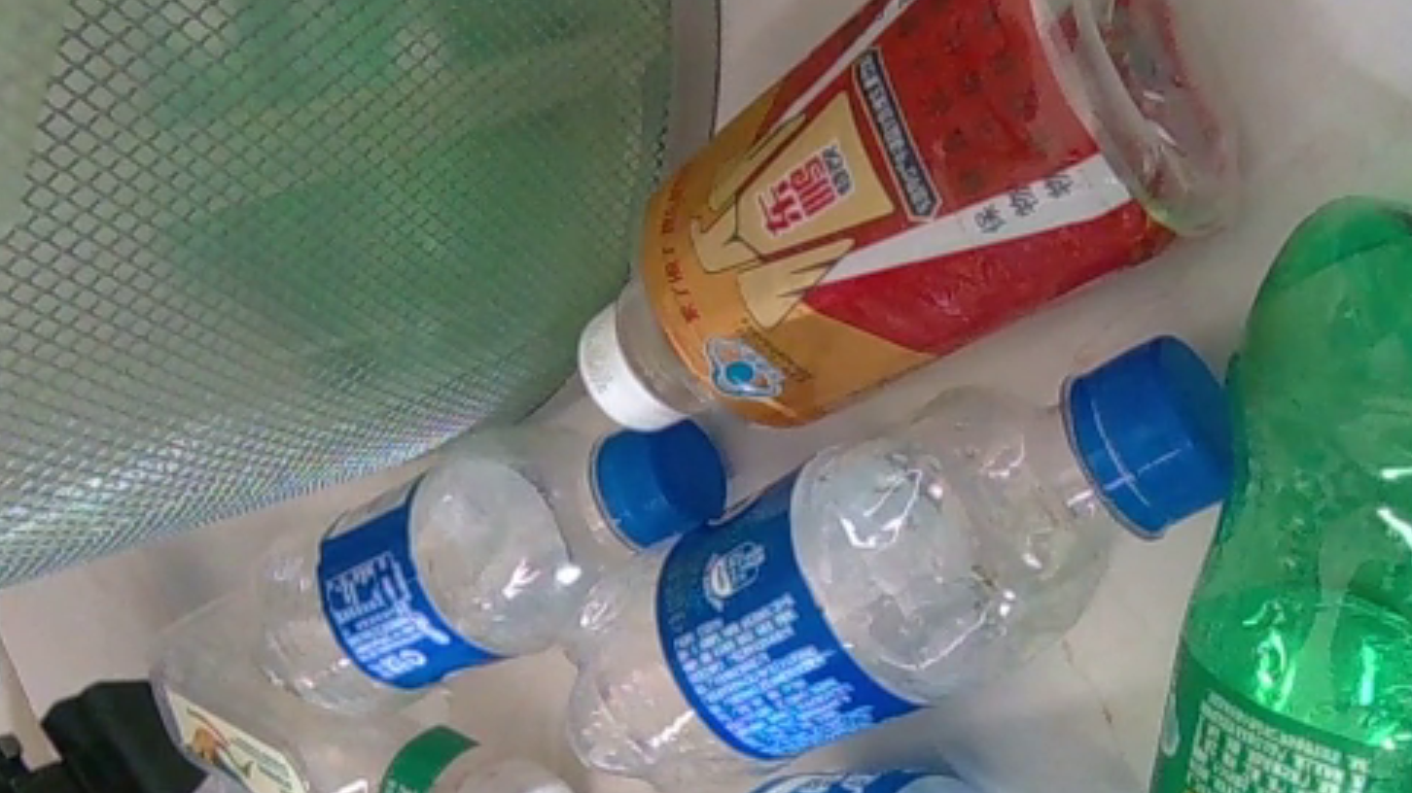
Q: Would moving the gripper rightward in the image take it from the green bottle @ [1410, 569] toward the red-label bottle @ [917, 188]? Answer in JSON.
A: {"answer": "no"}
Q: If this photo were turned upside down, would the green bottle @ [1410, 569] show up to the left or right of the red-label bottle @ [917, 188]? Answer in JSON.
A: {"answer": "left"}
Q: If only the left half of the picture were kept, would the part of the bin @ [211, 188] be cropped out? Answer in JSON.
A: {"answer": "no"}
